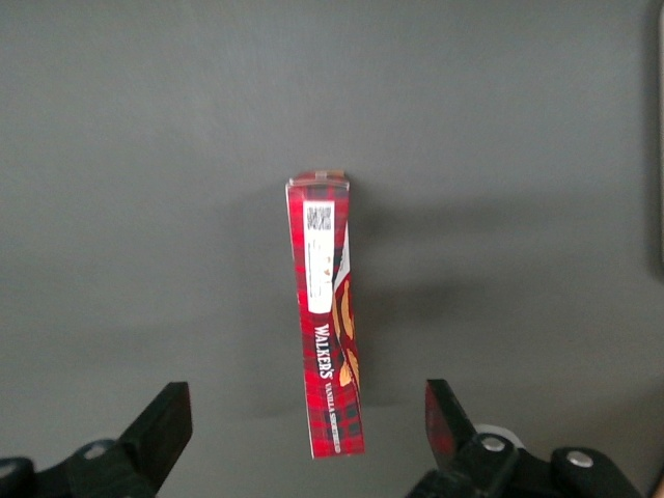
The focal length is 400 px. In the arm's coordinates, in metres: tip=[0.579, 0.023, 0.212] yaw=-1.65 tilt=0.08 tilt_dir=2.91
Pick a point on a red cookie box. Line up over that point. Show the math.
Red cookie box: at (327, 323)
Where the gripper would land: (316, 298)
Error right in the image ≈ 0.006 m
Error up in the image ≈ -0.019 m
Image right, in the arm's axes = (cos(yaw), sin(yaw)) = (cos(-1.65), sin(-1.65)) = (-0.079, -0.997)
Image up, in the arm's axes = (-sin(yaw), cos(yaw)) = (0.997, -0.079)
Move = error right × image right + error up × image up = 0.006 × (-0.079, -0.997) + (-0.019) × (0.997, -0.079) = (-0.019, -0.004) m
Goal = tip + move = (0.579, 0.023) + (-0.019, -0.004) = (0.560, 0.019) m
Distance to move = √((-0.019)² + (-0.004)²) = 0.019 m
Lined up to begin with (within 0.02 m)? 0.019 < 0.02, so yes
